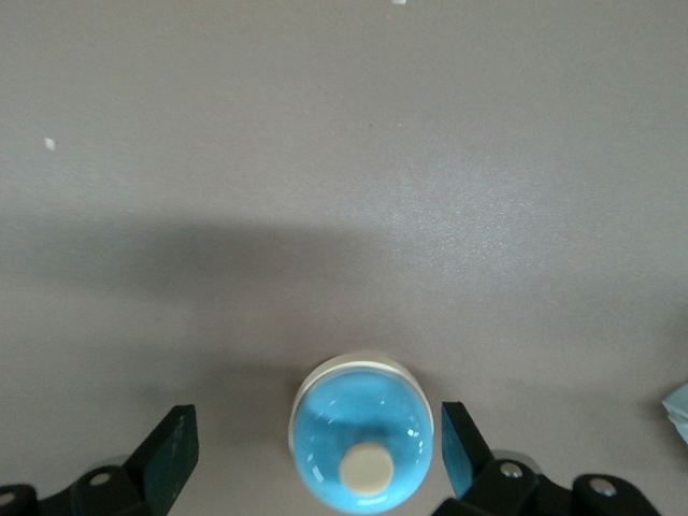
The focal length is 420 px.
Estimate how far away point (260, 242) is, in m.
0.187
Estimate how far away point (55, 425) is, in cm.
18.9
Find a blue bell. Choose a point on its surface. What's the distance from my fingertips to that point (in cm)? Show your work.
Where the fingertips would meet: pixel (319, 411), depth ≈ 16.4 cm
Blue bell: pixel (362, 447), depth ≈ 15.4 cm
Ahead = object depth − fingertip depth = 15.4 − 16.4 = -1.0 cm
Right of the fingertips ≈ 1.7 cm
Down from the fingertips ≈ 1.0 cm
Straight-line distance = √(ahead² + right² + down²) = √((-1.0)² + 1.7² + 1.0²) = 2.2 cm
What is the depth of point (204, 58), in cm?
18.3
